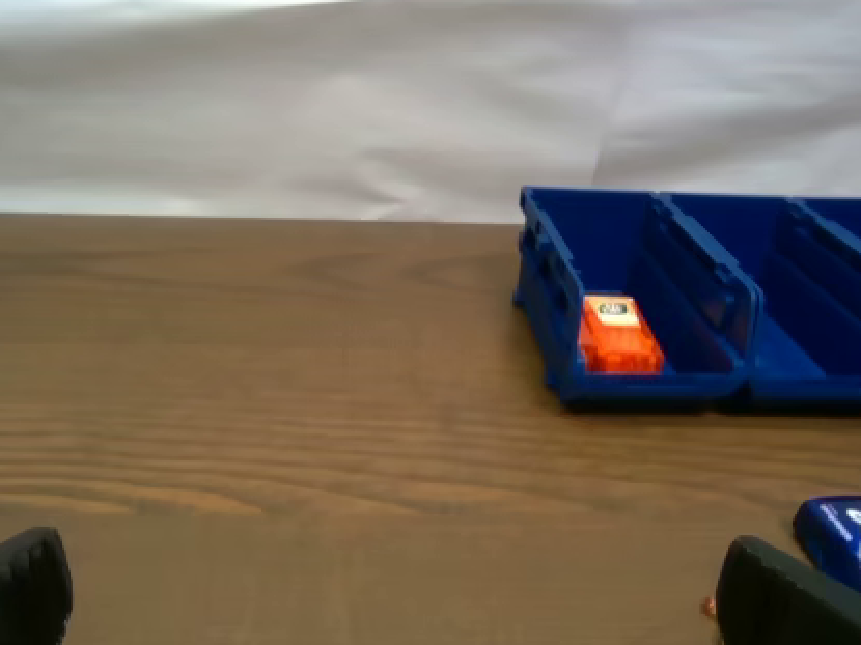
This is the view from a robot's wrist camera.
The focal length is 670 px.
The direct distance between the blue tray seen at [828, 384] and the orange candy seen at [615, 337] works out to 11.9 centimetres.
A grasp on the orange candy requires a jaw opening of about 4.6 centimetres.
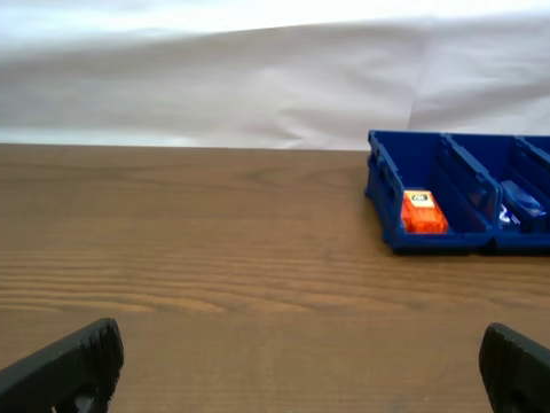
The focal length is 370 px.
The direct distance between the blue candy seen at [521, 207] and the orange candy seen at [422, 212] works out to 11.6 centimetres.
